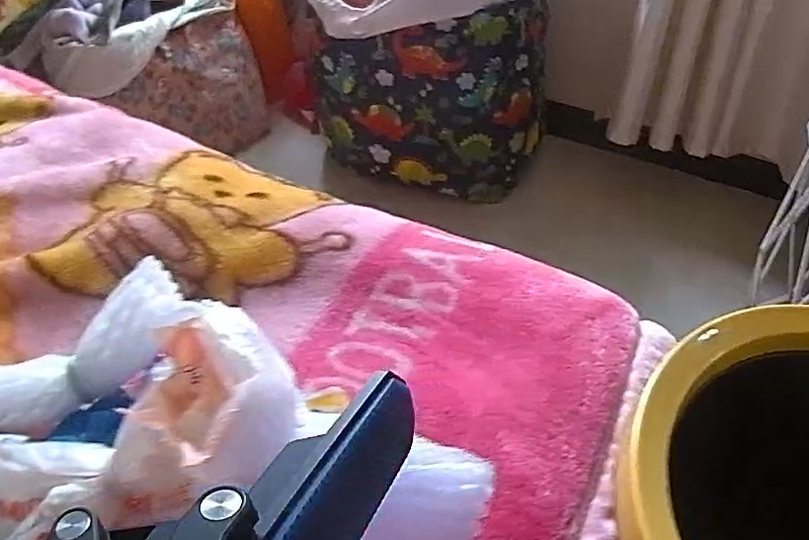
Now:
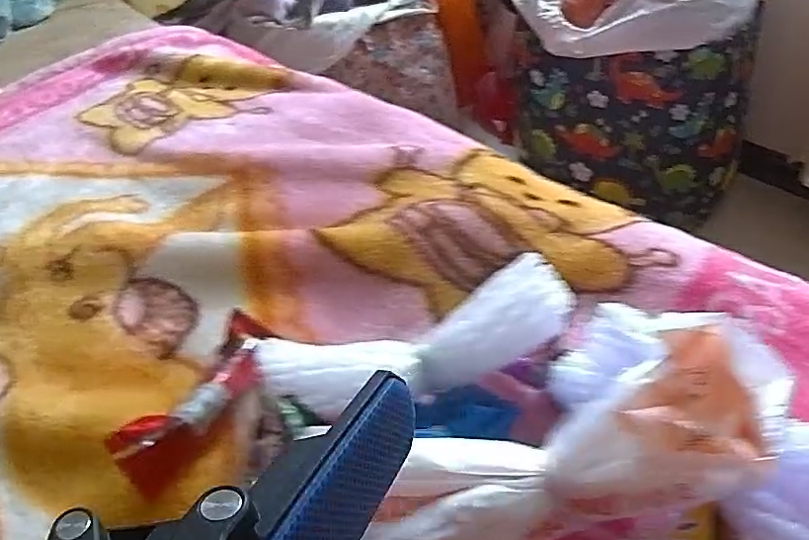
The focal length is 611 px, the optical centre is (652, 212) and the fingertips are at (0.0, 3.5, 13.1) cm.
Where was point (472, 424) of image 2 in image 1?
[101, 428]
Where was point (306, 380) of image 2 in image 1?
out of view
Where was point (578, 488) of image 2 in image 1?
[122, 486]
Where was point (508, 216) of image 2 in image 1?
[188, 217]
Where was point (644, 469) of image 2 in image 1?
[149, 468]
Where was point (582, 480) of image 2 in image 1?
[122, 479]
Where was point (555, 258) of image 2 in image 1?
[225, 255]
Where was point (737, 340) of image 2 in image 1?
[220, 334]
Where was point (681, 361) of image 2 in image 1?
[175, 359]
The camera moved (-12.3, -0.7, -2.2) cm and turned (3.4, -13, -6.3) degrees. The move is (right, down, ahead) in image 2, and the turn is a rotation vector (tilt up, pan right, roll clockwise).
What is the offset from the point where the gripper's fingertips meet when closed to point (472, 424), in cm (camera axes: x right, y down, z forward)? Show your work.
In image 1: (101, 428)
Lens distortion: too large to triangulate
Estimated depth ~ 23.5 cm
Right of the camera ~ -7.5 cm
Down from the camera ~ 8.8 cm
Offset = (right, down, depth) - fingertips = (-7.5, 8.8, 23.5) - (0.0, 3.5, 13.1) = (-7.5, 5.3, 10.4) cm
Between the fingers? no
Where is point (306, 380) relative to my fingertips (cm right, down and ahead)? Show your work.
In image 1: out of view, so can't triangulate
Estimated depth ~ 20.6 cm
Right of the camera ~ -13.7 cm
Down from the camera ~ 6.6 cm
Offset = (right, down, depth) - fingertips = (-13.7, 6.6, 20.6) - (0.0, 3.5, 13.1) = (-13.7, 3.1, 7.5) cm
Between the fingers? no
